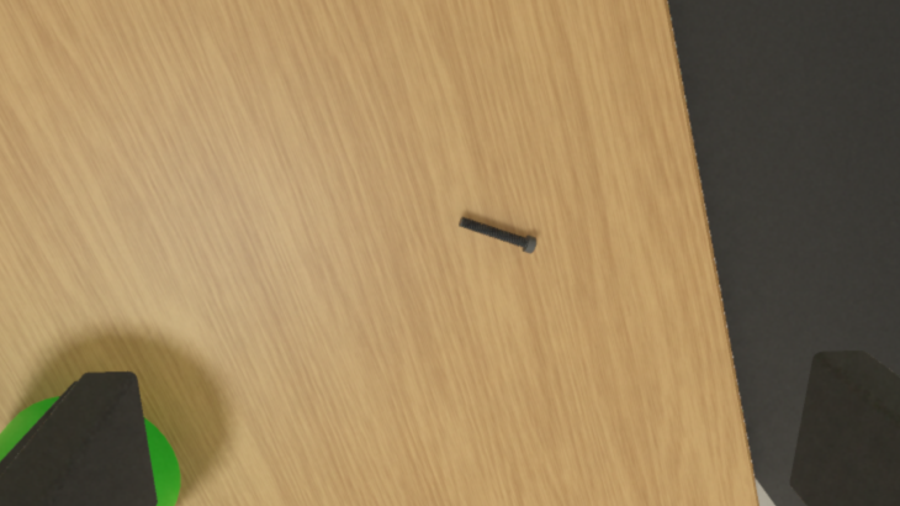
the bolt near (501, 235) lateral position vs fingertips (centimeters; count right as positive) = +4
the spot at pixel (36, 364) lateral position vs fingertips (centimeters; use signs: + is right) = -18
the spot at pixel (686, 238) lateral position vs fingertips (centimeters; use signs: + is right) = +12
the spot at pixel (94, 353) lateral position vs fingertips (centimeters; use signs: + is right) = -15
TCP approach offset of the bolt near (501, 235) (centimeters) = 20
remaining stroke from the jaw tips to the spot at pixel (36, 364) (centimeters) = 21
